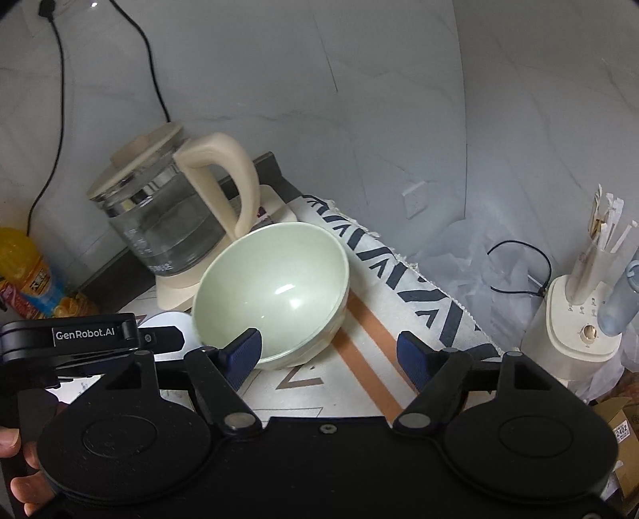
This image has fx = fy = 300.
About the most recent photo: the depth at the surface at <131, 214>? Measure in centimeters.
26.6 centimeters

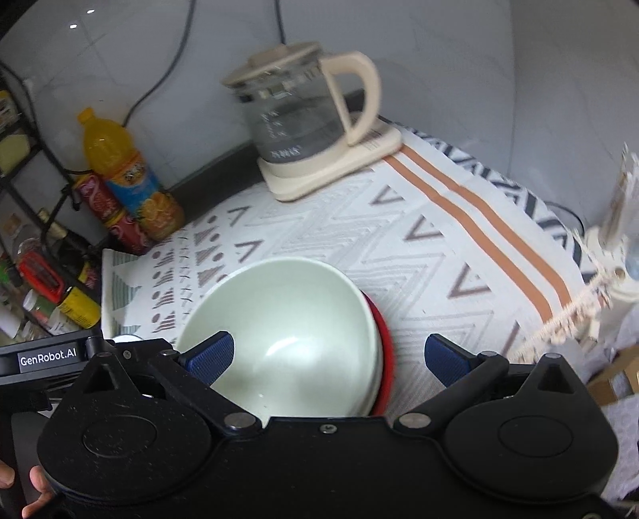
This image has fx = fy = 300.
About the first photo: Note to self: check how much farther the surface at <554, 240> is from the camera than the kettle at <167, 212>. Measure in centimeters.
36.8 centimeters

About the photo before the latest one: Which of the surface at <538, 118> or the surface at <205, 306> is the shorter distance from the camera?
The surface at <205, 306>

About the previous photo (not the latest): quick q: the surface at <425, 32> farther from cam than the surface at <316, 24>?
Yep

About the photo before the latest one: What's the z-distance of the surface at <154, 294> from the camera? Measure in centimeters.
40.2 centimeters

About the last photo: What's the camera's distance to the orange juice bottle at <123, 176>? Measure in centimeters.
37.5 centimeters

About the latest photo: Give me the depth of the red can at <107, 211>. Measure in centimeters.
41.8 centimeters

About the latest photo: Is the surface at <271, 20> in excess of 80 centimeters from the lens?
Nope

